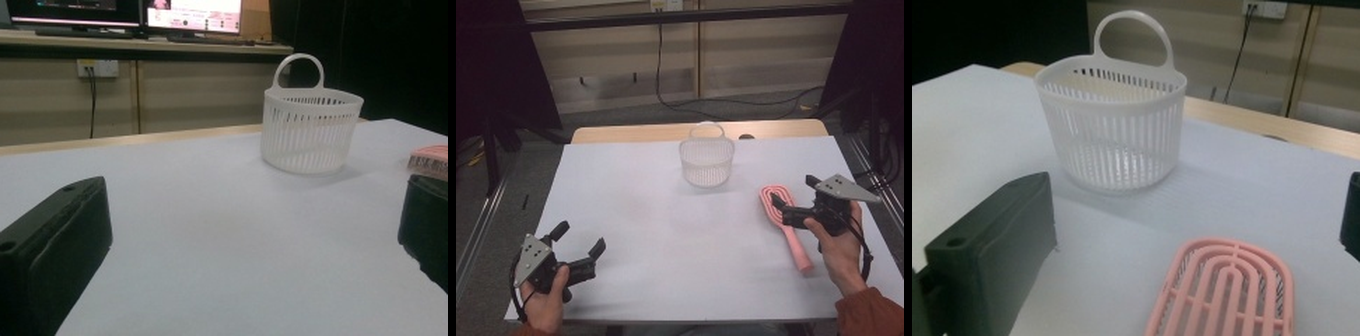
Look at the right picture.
How far does the camera sit from the basket at (1114, 132) in millimeters?
264 millimetres
Estimate depth: the spot at pixel (977, 135). Use millimeters.
414 millimetres
Ranking the spot at pixel (1259, 69) and the spot at pixel (945, 81) by distance from the camera, which comes out farther?
the spot at pixel (1259, 69)
